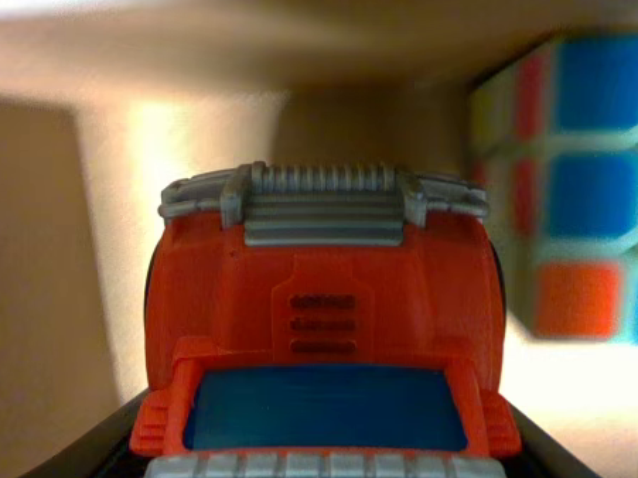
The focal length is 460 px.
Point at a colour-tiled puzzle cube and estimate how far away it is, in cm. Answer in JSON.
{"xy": [624, 123], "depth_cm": 7.6}
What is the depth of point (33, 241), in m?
0.13
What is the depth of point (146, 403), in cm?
7.0
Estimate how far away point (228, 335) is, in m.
0.07
